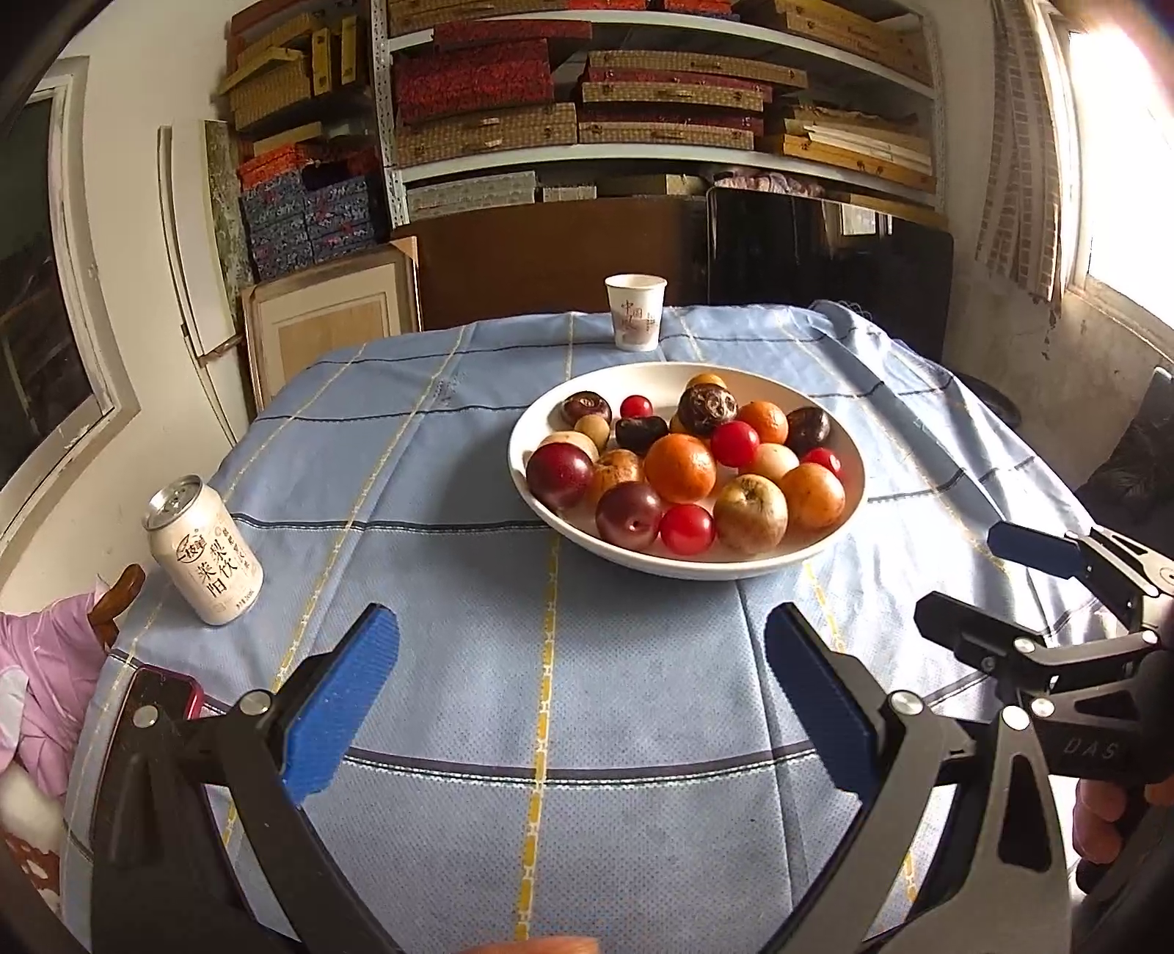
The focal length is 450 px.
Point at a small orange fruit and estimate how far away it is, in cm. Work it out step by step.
Position in the image: (679, 465)
Edges: (656, 441), (706, 496)
Size in pixels = sqrt((706 - 656)^2 + (496 - 441)^2) = 74 px
Real size ≈ 4.6 cm
Distance from the camera = focal length * real size / size in pixels = 450 * 4.6 / 74 = 28.0 cm
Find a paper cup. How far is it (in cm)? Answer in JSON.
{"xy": [633, 296], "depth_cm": 47.8}
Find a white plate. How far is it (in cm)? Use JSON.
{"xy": [662, 382], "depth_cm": 40.5}
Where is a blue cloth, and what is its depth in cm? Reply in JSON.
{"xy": [690, 809], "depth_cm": 15.0}
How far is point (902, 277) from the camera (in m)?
1.100
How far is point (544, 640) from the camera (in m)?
0.227
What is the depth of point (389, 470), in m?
0.355
